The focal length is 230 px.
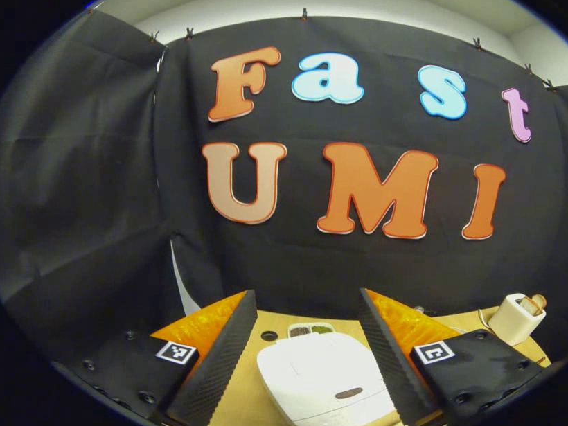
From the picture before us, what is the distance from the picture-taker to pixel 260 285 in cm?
79.5

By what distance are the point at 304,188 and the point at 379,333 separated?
585 mm

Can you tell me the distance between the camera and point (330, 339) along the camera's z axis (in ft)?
1.31

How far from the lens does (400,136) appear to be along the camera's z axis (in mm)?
557

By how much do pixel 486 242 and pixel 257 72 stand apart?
1.06m

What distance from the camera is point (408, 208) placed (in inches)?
23.47

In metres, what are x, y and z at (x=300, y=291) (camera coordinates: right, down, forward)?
(0.056, 0.323, 0.754)

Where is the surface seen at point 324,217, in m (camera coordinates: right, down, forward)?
(0.123, 0.017, 0.662)

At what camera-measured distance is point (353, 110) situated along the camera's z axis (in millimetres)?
571

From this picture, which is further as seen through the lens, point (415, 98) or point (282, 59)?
point (282, 59)

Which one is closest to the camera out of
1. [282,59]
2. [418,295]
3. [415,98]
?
[415,98]

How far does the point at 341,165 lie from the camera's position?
61.2 centimetres

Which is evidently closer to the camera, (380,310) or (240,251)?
(380,310)

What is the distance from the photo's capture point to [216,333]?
3.77 inches

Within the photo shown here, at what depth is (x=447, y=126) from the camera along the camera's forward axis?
1.665ft

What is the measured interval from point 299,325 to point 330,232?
386 mm

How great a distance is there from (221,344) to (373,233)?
63.4 centimetres
